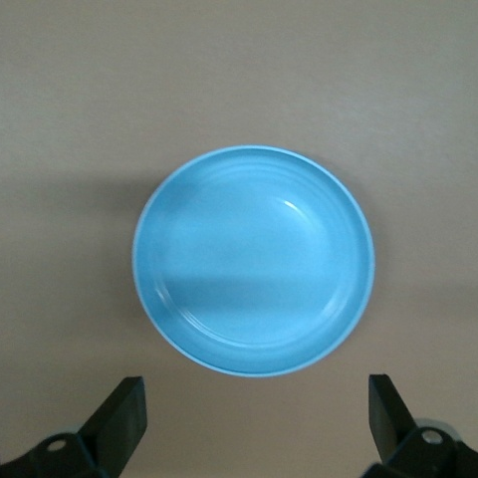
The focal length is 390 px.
Determine how far the end effector tips are from the blue plate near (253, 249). Looks like 0.18 m.
